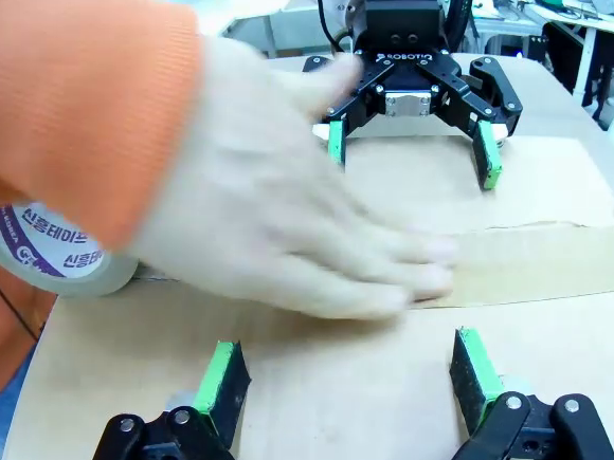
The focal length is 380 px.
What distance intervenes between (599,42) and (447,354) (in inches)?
76.86

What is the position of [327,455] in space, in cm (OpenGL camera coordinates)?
(0.7, -8.6, -12.9)

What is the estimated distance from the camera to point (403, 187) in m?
0.224

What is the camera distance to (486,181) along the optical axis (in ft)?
0.682

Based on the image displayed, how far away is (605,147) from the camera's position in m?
0.388

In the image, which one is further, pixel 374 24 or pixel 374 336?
pixel 374 24

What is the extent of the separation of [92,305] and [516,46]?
198.0cm

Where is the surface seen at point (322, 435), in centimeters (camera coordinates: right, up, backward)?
(0.6, -8.0, -13.5)

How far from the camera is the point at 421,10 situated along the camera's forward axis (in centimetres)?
21.6

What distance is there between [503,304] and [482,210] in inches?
2.39

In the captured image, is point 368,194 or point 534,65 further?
point 534,65

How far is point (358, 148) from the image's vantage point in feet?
0.832

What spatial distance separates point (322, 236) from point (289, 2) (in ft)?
5.551

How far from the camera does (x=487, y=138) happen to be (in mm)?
206

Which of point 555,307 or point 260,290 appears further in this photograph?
point 555,307

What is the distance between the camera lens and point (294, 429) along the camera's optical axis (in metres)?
0.138

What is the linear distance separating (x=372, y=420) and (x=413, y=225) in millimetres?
106

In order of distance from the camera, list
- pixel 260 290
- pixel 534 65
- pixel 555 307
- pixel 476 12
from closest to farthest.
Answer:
pixel 260 290
pixel 555 307
pixel 534 65
pixel 476 12

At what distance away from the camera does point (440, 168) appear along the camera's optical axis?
23.2cm

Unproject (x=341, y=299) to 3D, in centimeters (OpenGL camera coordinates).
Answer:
(1.3, -2.8, -14.9)

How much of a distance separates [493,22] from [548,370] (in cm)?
152.6

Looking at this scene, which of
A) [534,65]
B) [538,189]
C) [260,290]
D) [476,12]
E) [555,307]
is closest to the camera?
[260,290]

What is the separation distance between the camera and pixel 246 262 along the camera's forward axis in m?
0.123
